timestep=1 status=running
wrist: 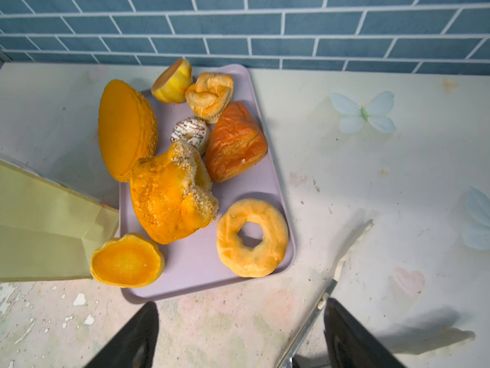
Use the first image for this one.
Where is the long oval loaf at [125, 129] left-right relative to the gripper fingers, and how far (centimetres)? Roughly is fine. 18 left
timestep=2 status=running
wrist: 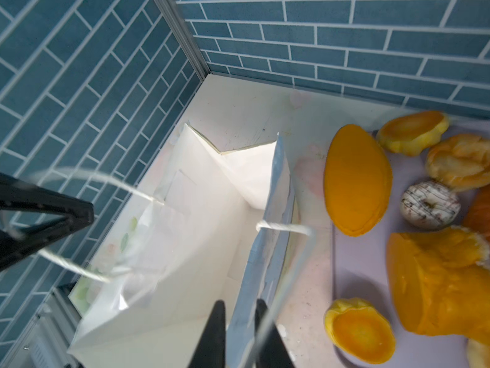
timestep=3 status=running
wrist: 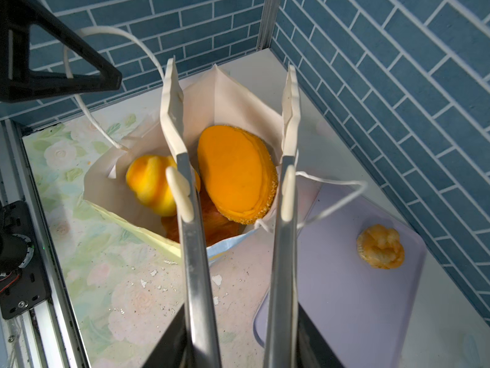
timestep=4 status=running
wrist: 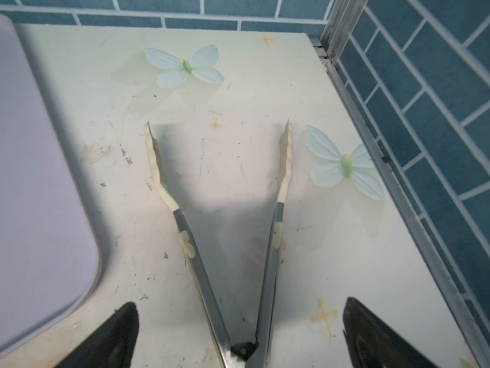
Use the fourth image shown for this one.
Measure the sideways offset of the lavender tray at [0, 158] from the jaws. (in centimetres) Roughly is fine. 22 left
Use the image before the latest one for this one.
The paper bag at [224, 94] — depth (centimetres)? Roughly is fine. 27
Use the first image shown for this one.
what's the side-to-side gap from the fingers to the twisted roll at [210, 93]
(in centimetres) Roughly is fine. 4 left
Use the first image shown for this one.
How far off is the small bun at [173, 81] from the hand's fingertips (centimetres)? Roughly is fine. 37
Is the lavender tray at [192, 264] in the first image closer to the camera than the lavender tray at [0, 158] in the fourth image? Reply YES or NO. NO
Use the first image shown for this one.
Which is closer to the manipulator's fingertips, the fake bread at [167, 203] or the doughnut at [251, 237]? fake bread
